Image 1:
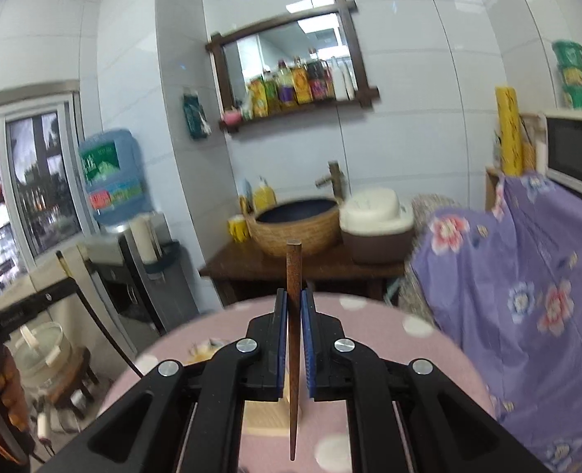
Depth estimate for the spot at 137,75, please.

78.3 centimeters

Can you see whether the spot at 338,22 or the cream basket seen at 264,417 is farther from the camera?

the spot at 338,22

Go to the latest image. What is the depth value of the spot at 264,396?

6.3 centimeters

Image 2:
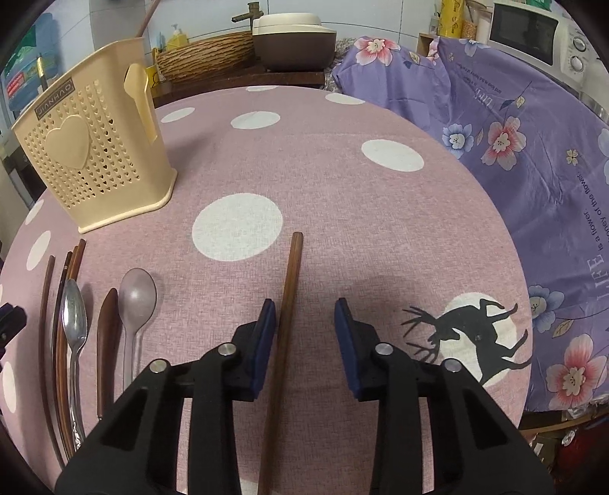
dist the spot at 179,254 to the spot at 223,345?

10.3 centimeters

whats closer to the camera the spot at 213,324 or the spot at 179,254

the spot at 213,324

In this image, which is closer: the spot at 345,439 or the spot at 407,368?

the spot at 407,368

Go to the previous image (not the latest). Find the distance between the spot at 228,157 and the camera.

125.6 centimeters

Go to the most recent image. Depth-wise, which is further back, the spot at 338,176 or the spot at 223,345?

the spot at 338,176

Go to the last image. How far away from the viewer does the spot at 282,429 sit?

8.9 centimeters

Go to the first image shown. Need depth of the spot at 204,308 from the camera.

119.0 centimeters

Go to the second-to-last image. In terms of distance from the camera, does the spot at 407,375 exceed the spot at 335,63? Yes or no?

no

